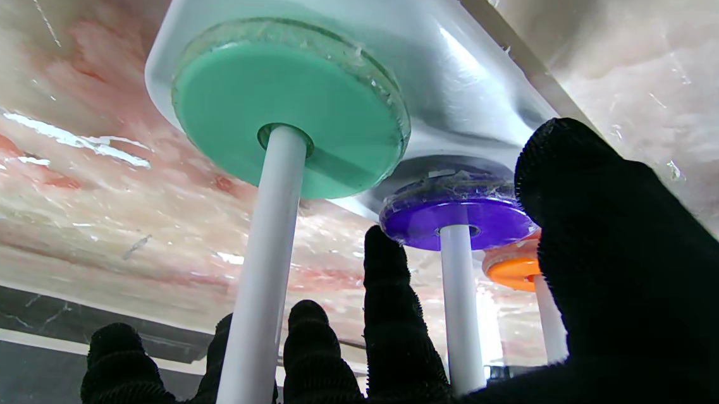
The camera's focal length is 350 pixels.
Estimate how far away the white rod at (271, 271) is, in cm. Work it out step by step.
True size ≈ 1.1 cm
Edge pixels: (243, 266), (288, 274)
Size in the image = √((288 - 243)² + (274 - 266)²) = 46 px
Distance = focal length · true size / size in the image = 350 · 1.1 / 46 = 8.4 cm
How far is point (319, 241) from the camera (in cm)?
22.7
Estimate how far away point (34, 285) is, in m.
0.437
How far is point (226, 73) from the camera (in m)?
0.084
